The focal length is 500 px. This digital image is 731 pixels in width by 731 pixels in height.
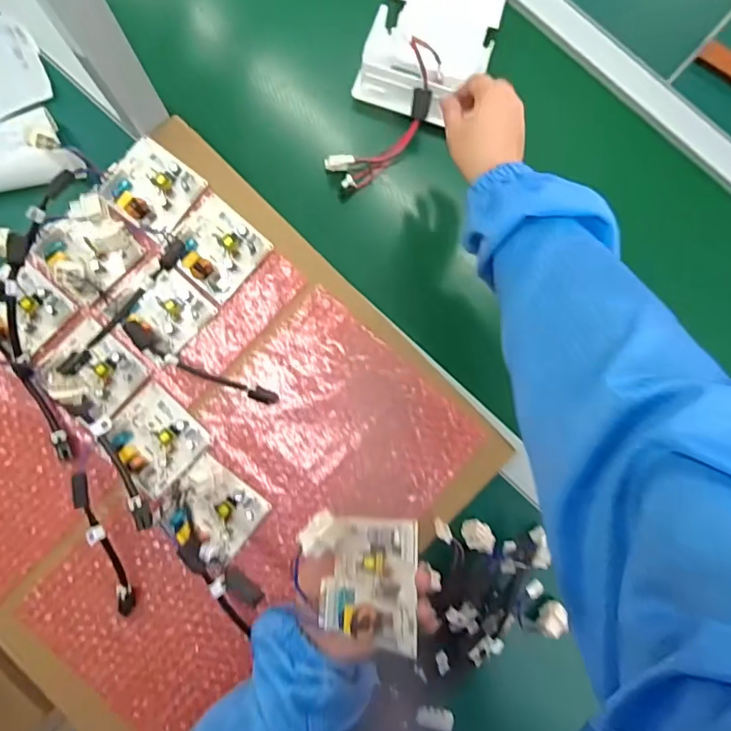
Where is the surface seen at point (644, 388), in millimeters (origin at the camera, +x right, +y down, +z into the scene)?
(159, 13, 285)

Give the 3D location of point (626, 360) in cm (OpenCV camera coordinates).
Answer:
(15.5, -0.3, 29.7)

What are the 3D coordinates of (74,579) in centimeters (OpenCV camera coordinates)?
(-28.8, 21.2, 49.7)

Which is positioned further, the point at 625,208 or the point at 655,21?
the point at 655,21

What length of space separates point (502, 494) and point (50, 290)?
1.705 feet

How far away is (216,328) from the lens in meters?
0.534

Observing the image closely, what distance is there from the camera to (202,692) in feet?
1.617

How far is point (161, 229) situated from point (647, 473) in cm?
50.2

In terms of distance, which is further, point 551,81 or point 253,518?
point 551,81

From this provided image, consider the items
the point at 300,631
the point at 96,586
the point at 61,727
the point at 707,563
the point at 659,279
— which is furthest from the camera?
the point at 61,727

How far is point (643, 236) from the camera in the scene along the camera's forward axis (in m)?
0.691

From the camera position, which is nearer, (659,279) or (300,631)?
(300,631)

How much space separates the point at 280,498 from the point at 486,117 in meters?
0.411

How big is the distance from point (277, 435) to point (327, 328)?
125mm

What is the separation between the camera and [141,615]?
1.629 ft

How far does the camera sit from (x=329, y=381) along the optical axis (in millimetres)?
534

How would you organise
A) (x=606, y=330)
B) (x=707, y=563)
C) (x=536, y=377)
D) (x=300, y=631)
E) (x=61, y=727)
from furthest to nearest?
(x=61, y=727), (x=300, y=631), (x=536, y=377), (x=606, y=330), (x=707, y=563)

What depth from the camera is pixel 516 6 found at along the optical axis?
24.01 inches

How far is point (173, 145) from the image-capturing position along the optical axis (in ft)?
1.804

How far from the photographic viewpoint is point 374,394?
1.754 feet

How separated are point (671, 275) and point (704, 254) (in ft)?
0.157

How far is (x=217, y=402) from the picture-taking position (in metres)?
0.525

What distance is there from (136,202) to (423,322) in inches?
14.02
